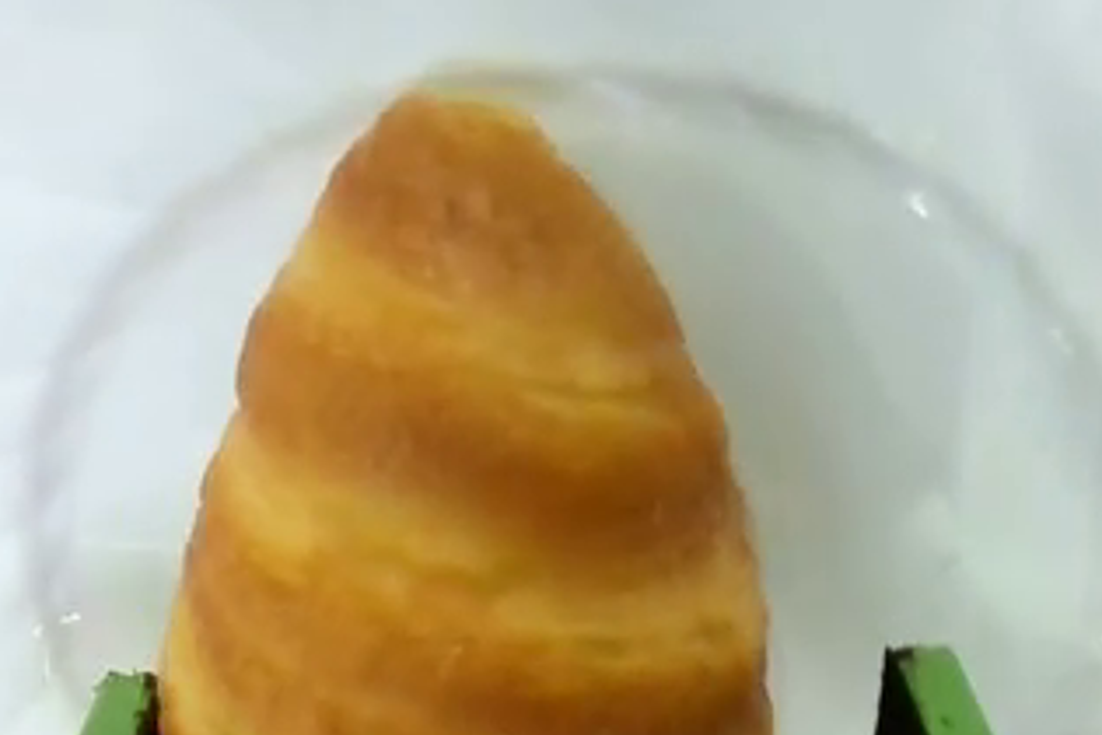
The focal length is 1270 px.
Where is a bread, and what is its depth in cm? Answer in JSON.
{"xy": [477, 533], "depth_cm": 11.4}
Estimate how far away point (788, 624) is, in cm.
15.2
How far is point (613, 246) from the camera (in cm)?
11.9
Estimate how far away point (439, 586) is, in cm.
11.4
